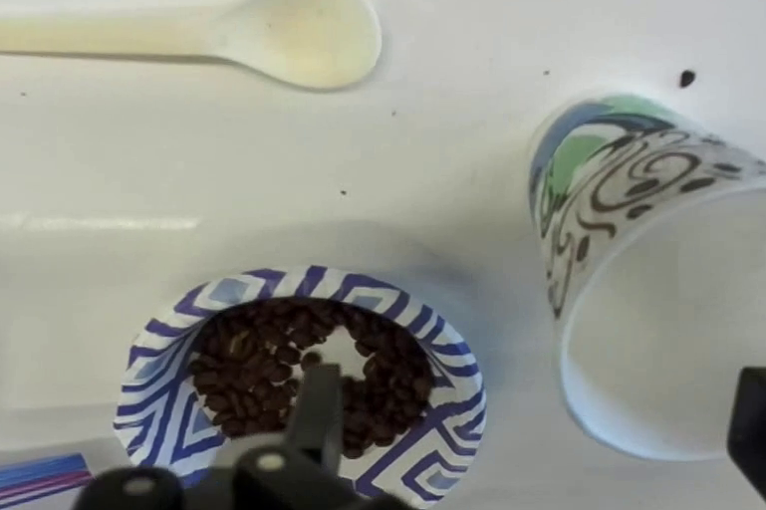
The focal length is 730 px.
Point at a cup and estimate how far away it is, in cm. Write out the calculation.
Position in the image: (725, 271)
Edge pixels: (606, 444), (750, 154)
Apparent size = √((750 - 606)² + (444 - 154)²) = 324 px
Actual size ≈ 8.3 cm
Depth = focal length × actual size / apparent size = 730 × 8.3 / 324 = 18.7 cm
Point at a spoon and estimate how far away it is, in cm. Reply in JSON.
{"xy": [300, 32], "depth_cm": 24.5}
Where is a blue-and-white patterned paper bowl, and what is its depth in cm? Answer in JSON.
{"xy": [167, 433], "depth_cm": 31.3}
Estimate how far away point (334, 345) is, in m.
0.320
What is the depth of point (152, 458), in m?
0.308
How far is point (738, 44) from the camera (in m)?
0.256
